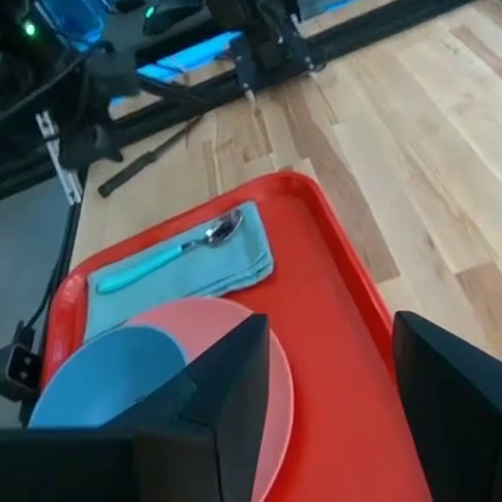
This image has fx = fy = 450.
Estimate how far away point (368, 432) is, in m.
0.358
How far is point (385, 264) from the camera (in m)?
0.457
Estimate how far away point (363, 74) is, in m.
0.685
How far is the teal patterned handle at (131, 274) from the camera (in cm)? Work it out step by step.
Real size ≈ 11.5 cm
Edge pixels: (97, 291), (183, 251)
Size in pixels = √((183 - 97)² + (291 - 251)²) = 95 px
Depth = focal length × real size / size in pixels = 450 × 11.5 / 95 = 54.5 cm
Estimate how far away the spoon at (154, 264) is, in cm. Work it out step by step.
Real size ≈ 19.3 cm
Edge pixels: (101, 293), (242, 219)
Size in pixels = √((242 - 101)² + (293 - 219)²) = 159 px
Depth = focal length × real size / size in pixels = 450 × 19.3 / 159 = 54.6 cm
